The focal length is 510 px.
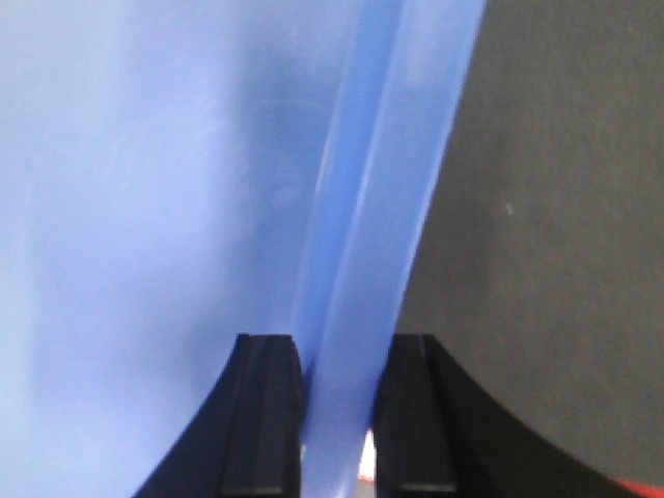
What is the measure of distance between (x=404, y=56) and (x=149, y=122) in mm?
85

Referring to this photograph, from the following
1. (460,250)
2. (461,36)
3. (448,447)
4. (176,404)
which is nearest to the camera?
(448,447)

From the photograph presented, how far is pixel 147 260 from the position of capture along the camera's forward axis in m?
0.16

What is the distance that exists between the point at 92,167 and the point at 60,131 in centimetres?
1.3

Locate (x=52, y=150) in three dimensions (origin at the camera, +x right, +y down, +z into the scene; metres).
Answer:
(-0.081, -0.024, 0.151)

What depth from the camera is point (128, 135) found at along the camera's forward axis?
0.15 metres

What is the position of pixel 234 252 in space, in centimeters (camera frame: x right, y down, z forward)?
(-3.0, 0.6, 15.9)

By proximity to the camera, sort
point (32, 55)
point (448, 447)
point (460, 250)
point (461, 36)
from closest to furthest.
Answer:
1. point (448, 447)
2. point (461, 36)
3. point (32, 55)
4. point (460, 250)

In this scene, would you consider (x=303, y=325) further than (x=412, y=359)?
Yes

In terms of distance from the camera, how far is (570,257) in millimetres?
259

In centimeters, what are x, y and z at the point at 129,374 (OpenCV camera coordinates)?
(-6.4, 4.5, 16.4)

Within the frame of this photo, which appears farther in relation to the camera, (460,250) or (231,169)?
(460,250)

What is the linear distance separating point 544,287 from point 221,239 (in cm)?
17.5

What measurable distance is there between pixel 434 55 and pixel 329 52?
0.196ft

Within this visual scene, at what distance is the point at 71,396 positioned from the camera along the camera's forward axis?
0.16m

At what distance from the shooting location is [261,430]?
0.261 ft

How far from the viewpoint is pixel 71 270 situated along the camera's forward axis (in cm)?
15.7

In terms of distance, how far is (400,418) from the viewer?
8.6cm

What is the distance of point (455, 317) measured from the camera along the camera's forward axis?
0.811 ft

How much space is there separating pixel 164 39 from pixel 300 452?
119 mm

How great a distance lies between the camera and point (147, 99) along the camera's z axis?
15.1 centimetres

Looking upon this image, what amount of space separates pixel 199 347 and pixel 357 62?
100mm

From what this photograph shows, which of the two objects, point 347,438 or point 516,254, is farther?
point 516,254
